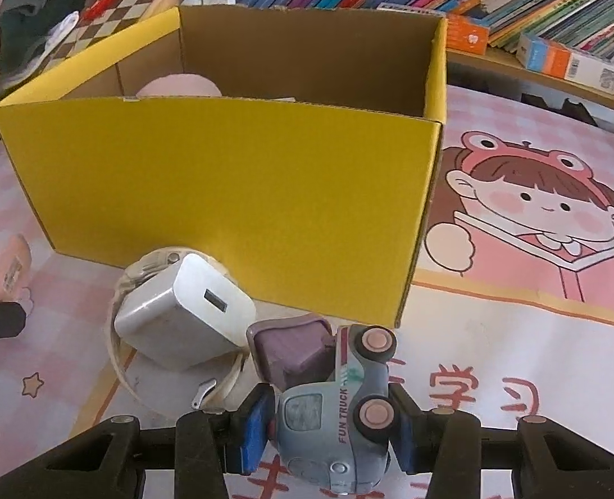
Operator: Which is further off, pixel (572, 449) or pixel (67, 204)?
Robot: Pixel (67, 204)
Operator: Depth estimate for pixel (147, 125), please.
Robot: 6.5 in
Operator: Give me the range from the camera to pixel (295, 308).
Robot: 8.9 in
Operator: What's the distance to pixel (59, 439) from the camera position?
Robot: 6.6 in
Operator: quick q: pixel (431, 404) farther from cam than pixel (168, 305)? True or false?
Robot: True
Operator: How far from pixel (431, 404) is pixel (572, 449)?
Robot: 4.8 in
